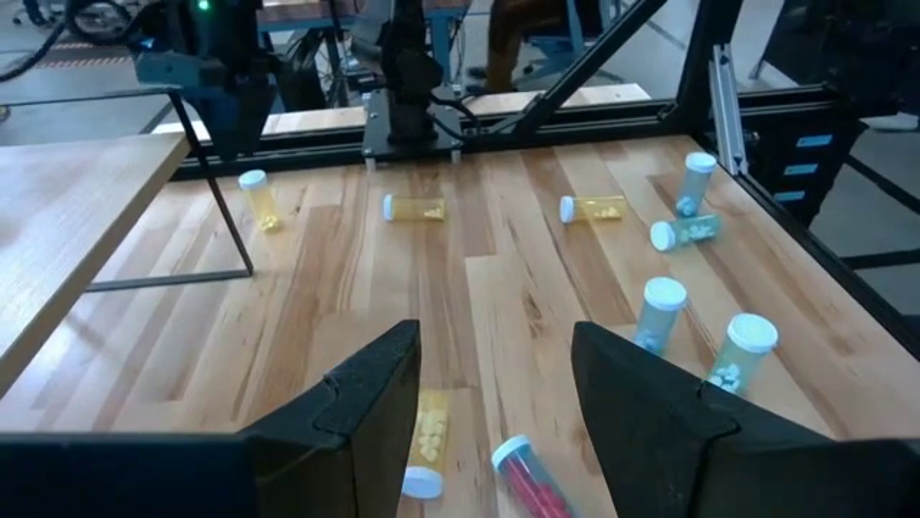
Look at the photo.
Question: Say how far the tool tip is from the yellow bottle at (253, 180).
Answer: Around 42.6 cm, I'd say.

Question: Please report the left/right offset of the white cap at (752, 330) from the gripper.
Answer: It's 16.7 cm to the right.

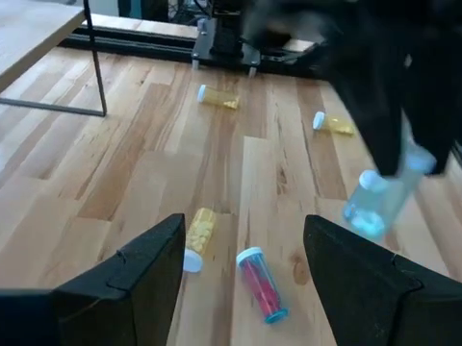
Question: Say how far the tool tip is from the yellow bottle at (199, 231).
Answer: Around 21.9 cm, I'd say.

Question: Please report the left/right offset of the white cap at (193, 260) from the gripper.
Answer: It's 3.6 cm to the left.

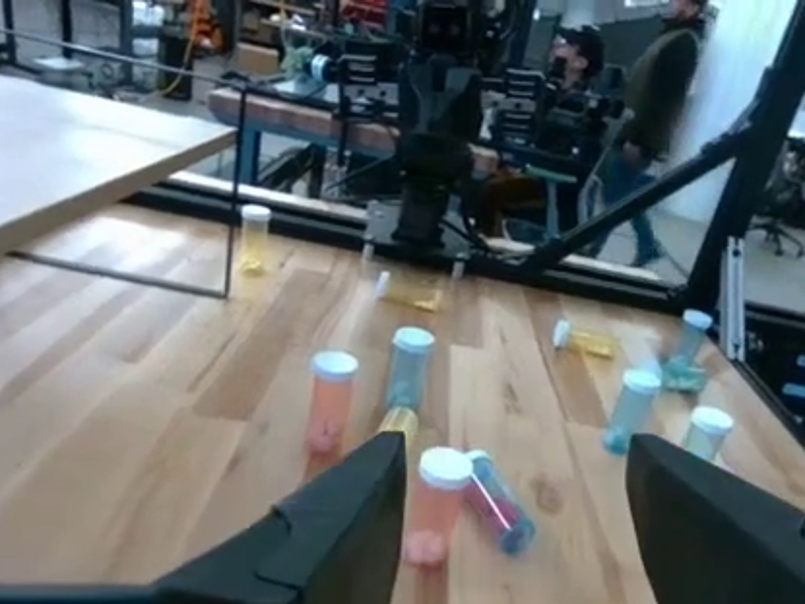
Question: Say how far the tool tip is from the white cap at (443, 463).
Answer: Around 20.1 cm, I'd say.

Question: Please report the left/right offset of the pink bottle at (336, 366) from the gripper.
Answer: It's 9.0 cm to the left.

